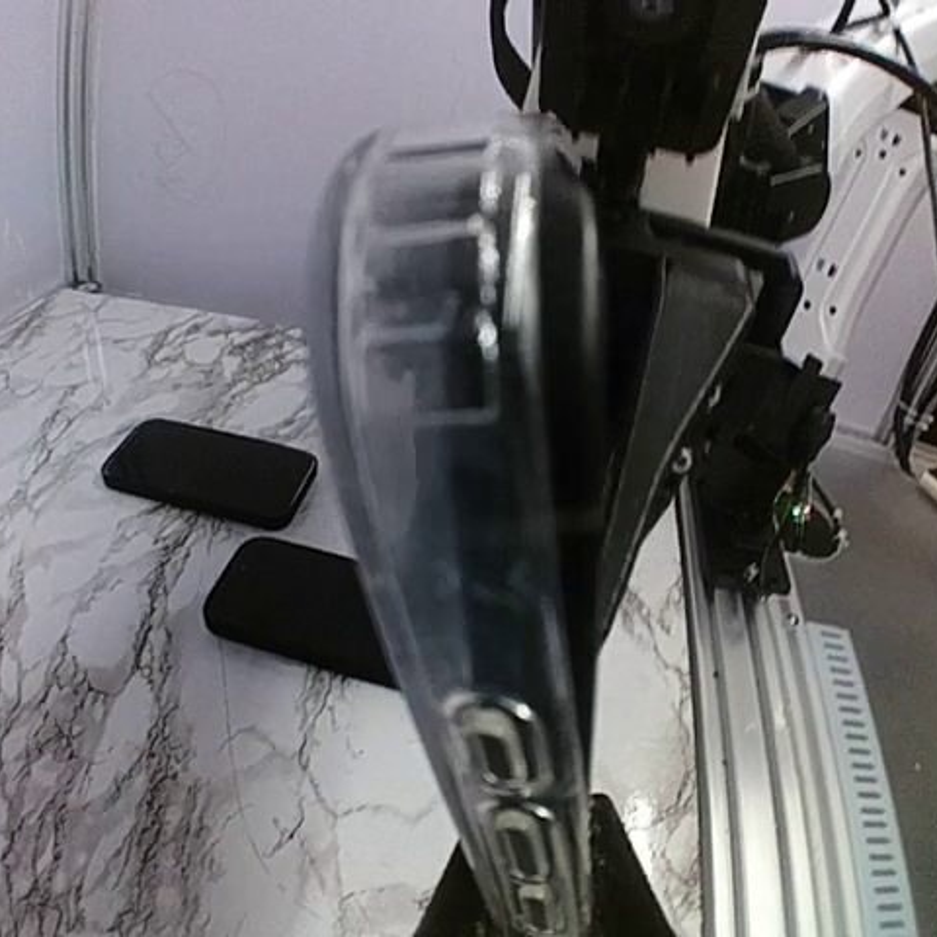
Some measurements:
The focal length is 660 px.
Prompt: how much do we shift the wrist sideways to center the fingers on the phone located at (x=227, y=477)
Response: 0.213 m left

Prompt: Would the phone located at (x=227, y=477) remain out ahead of the end effector after it moves 0.72 m forward?
Response: no

